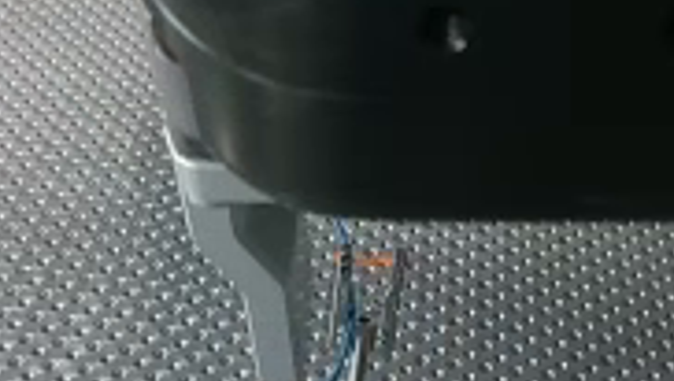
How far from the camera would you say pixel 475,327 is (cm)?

about 72.6 centimetres

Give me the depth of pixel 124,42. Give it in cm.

about 97.5 centimetres

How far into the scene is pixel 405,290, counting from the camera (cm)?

about 75.0 centimetres

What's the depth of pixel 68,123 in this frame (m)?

about 0.876 metres

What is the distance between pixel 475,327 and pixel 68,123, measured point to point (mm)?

about 356 millimetres

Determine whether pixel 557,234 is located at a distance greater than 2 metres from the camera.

nope

